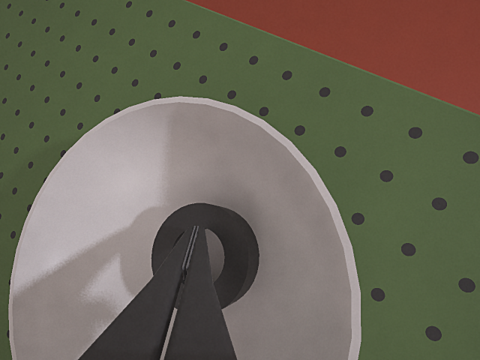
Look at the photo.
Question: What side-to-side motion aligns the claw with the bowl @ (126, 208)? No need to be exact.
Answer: left by 2 inches

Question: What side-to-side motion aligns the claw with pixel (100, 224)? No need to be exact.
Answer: left by 3 inches

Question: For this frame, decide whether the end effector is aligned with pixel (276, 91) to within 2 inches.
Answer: no

